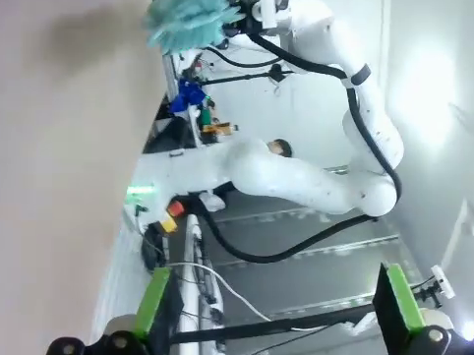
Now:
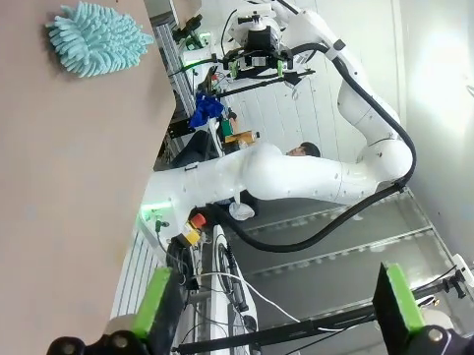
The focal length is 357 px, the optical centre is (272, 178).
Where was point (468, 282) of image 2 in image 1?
[445, 293]
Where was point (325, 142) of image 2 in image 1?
[300, 142]
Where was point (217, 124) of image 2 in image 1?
[198, 112]
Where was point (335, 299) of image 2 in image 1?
[299, 298]
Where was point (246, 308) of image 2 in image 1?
[214, 300]
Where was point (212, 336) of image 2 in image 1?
[182, 328]
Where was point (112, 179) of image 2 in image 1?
[106, 159]
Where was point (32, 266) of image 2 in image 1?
[26, 246]
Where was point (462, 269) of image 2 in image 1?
[440, 281]
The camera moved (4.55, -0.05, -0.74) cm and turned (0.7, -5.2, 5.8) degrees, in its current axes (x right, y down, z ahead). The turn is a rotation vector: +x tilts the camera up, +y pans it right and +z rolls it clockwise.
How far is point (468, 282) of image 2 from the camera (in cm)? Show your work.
Match in image 1: (445, 293)
Lens distortion: too large to triangulate
Depth by eye ~ 60.2 cm
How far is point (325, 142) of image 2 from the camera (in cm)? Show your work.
Match in image 1: (300, 142)
Lens distortion: small
Without the rotation = (300, 142) rotated by (-0.7, 5.2, -5.8) degrees = (329, 142)
Disparity in x = 329 - 325 = 4 px, too small to triangulate
Depth by eye ~ 423.8 cm
